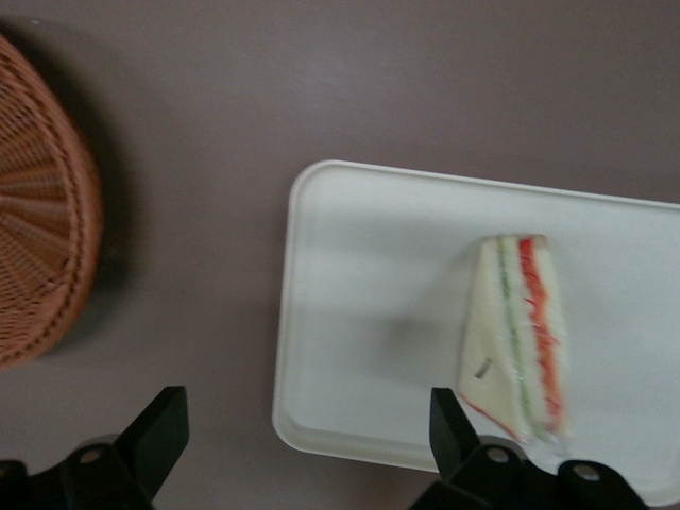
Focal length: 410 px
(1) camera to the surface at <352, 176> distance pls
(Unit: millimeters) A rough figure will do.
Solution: 322 millimeters.
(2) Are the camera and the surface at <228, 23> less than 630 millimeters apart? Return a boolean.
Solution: True
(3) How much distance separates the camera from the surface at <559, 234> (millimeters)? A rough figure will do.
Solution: 322 millimeters.
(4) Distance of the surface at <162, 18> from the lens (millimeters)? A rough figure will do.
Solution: 304 millimeters.
